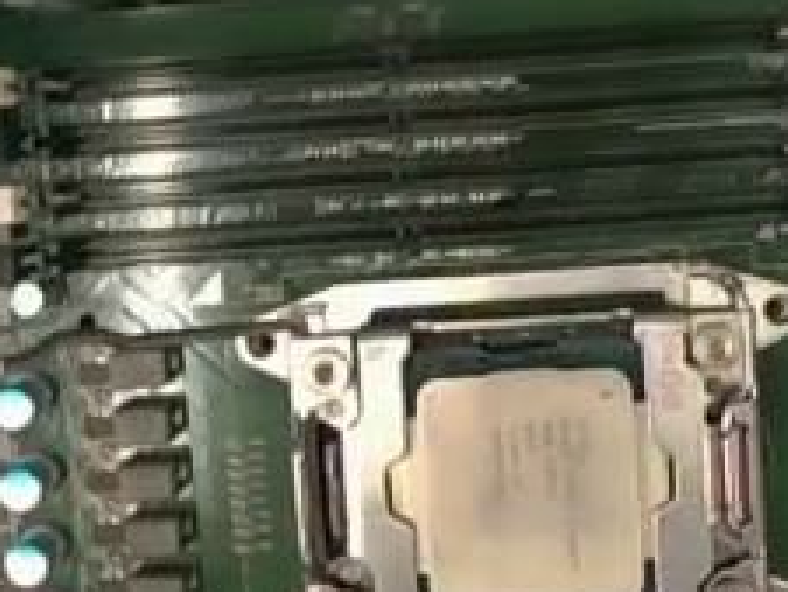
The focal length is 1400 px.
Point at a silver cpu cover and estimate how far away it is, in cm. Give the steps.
Position in the image: (530, 446)
Edges: (299, 490), (757, 466)
Apparent size = sqrt((757 - 299)^2 + (490 - 466)^2) = 459 px
Physical size: about 8.2 cm
Distance from the camera = focal length * physical size / apparent size = 1400 * 8.2 / 459 = 25.0 cm
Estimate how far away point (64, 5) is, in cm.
24.6
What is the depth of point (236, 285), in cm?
25.4
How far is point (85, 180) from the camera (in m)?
0.250
